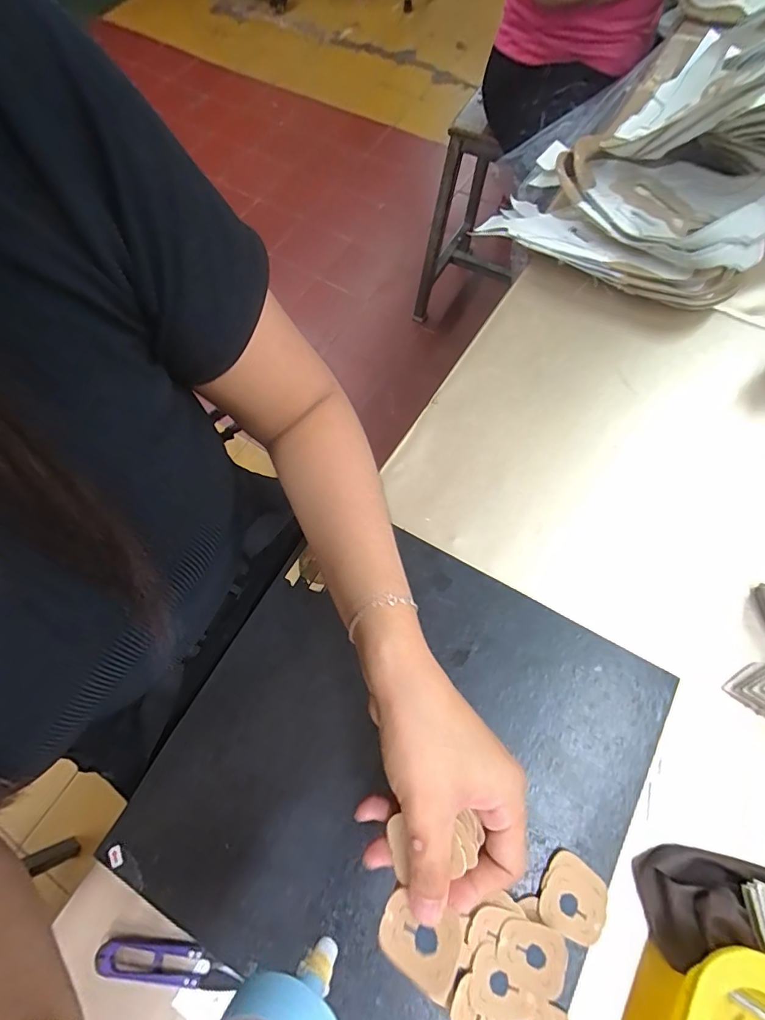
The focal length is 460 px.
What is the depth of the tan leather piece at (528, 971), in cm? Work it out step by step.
Endpoints: (537, 922), (537, 996)
True span ≈ 4.4 cm
Apparent span = 996 - 922 = 74 px
Distance = focal length × true span / apparent span = 460 × 4.4 / 74 = 27.4 cm
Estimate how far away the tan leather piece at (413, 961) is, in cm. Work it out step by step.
Endpoints: (378, 928), (459, 964)
True span ≈ 4.2 cm
Apparent span = √((459 - 378)² + (964 - 928)²) = 89 px
Distance = focal length × true span / apparent span = 460 × 4.2 / 89 = 21.7 cm
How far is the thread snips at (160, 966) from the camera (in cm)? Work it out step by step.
Endpoints: (94, 959), (243, 978)
True span ≈ 9.9 cm
Apparent span = √((243 - 94)² + (978 - 959)²) = 150 px
Distance = focal length × true span / apparent span = 460 × 9.9 / 150 = 30.4 cm
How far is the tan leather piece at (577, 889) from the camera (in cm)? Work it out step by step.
Endpoints: (572, 852), (572, 942)
True span ≈ 5.7 cm
Apparent span = 942 - 852 = 90 px
Distance = focal length × true span / apparent span = 460 × 5.7 / 90 = 29.1 cm
